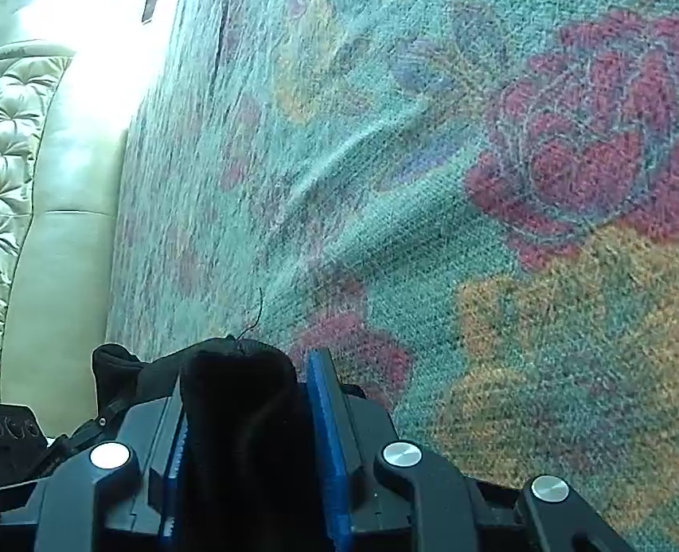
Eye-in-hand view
camera to the spot at 484,412 distance pls
Answer in cm. Digits only.
12.3

The spot at 593,216 vs the spot at 3,527: is the first one farther from the camera?
Yes.

How much distance separates the camera from the spot at 378,444 (cm)? Digits only.
9.0

How far away from the viewer does the spot at 493,299 sit (cm)? Digits only.
12.5

Along the viewing direction, how far away is the spot at 204,33 (cm)? Digits only.
47.9

What's the camera's distance to the spot at 77,110 (cm)? Digits only.
134.5

Between the spot at 77,110 and the spot at 3,527, how far is it (cm)? Digits only.
161.2

